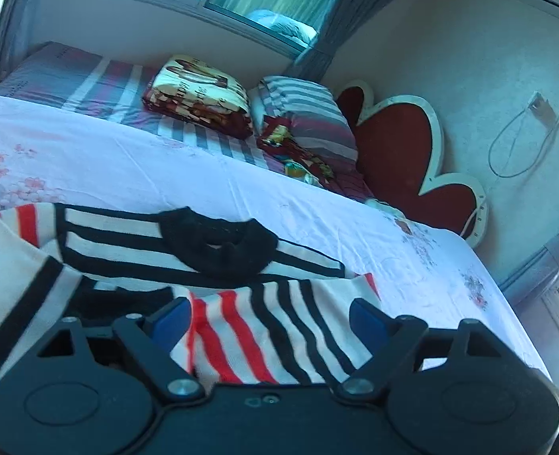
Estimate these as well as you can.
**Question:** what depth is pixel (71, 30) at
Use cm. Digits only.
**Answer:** 110.2

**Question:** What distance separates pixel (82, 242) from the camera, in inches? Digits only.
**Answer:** 9.5

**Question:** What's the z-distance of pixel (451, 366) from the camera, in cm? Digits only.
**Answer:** 6.1

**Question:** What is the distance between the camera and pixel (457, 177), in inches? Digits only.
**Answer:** 48.7

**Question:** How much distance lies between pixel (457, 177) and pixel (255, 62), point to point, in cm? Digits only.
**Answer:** 139.0

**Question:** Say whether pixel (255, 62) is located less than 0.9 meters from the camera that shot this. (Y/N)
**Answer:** N

